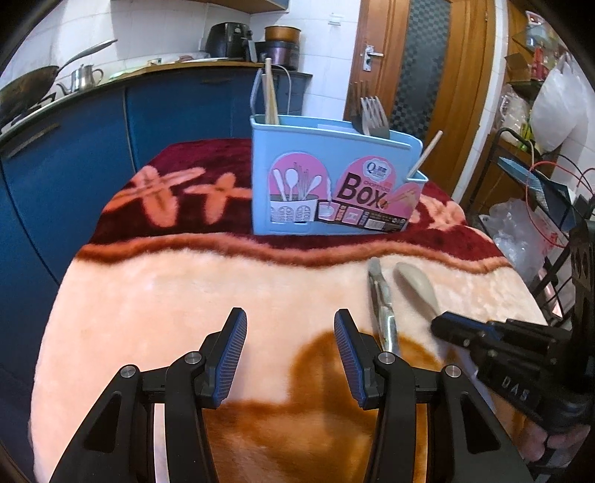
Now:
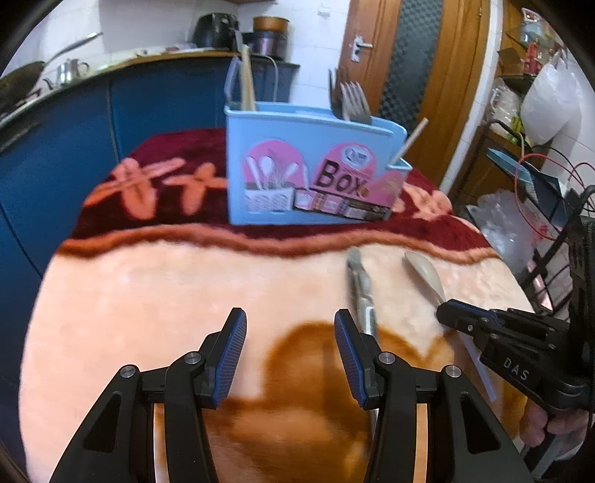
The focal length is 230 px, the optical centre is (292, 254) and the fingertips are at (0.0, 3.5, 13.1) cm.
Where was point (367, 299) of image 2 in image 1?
[387, 307]
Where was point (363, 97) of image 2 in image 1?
[382, 111]
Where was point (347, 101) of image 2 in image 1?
[366, 115]
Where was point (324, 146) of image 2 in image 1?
[346, 159]
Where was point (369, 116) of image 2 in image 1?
[387, 129]
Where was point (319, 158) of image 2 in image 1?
[342, 171]
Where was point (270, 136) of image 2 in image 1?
[295, 149]
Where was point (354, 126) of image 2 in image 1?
[375, 140]
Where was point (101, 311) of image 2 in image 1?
[125, 317]
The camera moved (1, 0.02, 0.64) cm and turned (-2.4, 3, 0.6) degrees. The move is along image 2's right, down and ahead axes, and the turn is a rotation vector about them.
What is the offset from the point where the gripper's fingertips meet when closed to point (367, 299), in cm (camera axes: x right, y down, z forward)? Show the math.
Match in image 1: (387, 307)
Lens distortion: small
Corrected for the turn = (387, 307) rotated by (2.4, -3, -0.6) degrees = (373, 295)
Parallax in x = 373 - 367 = 6 px, too small to triangulate
Depth by eye ~ 16.4 cm
Right of the camera ~ 5.6 cm
Down from the camera ~ 3.4 cm
Offset = (right, down, depth) - fingertips = (5.6, 3.4, 16.4) - (0.0, 3.5, 13.1) = (5.6, -0.1, 3.3) cm
Between the fingers? no
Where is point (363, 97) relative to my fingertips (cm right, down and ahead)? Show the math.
Match in image 1: (382, 111)
Lens distortion: too large to triangulate
Depth by eye ~ 17.7 cm
Right of the camera ~ 6.9 cm
Down from the camera ~ -15.2 cm
Offset = (right, down, depth) - fingertips = (6.9, -15.2, 17.7) - (0.0, 3.5, 13.1) = (6.9, -18.7, 4.6) cm
Between the fingers? no
